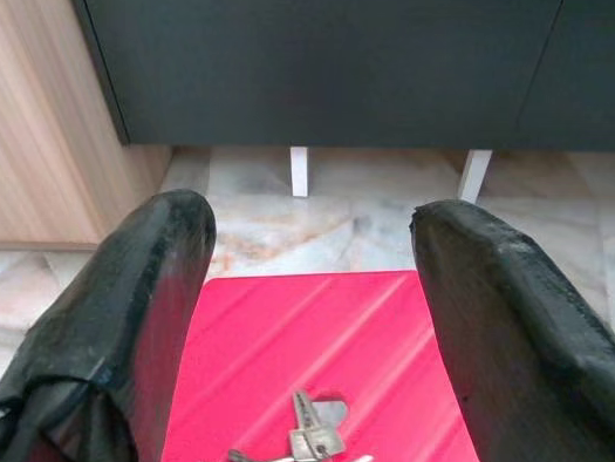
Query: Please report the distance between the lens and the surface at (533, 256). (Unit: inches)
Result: 2.7 in
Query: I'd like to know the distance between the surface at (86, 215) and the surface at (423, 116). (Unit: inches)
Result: 25.9 in
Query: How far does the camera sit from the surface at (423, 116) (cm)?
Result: 89.2 cm
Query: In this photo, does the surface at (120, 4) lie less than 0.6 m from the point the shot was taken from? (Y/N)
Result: N
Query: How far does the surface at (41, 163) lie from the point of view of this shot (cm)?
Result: 78.6 cm
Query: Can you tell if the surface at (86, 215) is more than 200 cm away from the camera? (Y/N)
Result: N
